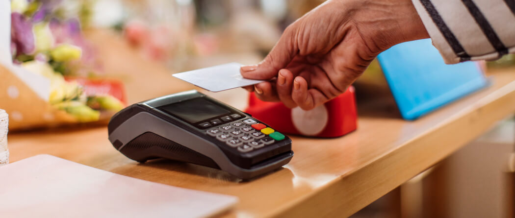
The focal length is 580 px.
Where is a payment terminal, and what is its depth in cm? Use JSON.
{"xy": [198, 134], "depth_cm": 44.9}
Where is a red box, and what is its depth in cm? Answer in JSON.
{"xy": [311, 119], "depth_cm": 57.7}
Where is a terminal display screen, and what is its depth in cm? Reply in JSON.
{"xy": [195, 110], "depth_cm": 48.8}
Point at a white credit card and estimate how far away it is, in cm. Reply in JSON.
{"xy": [217, 77], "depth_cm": 51.0}
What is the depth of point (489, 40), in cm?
45.6
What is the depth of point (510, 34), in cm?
44.6
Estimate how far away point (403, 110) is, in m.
0.64
